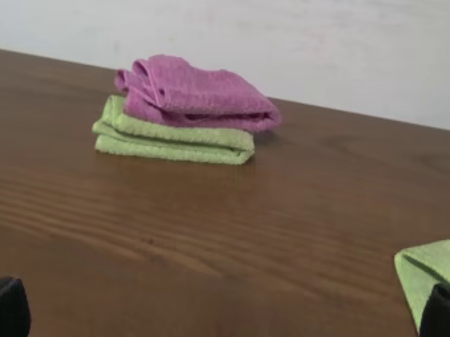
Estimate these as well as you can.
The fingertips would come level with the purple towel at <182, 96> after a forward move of 330 mm.
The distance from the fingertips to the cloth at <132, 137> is 357 mm.
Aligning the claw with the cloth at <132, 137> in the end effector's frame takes 92 mm left and 108 mm down.
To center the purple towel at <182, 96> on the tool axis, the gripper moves 39 mm left and 65 mm down.
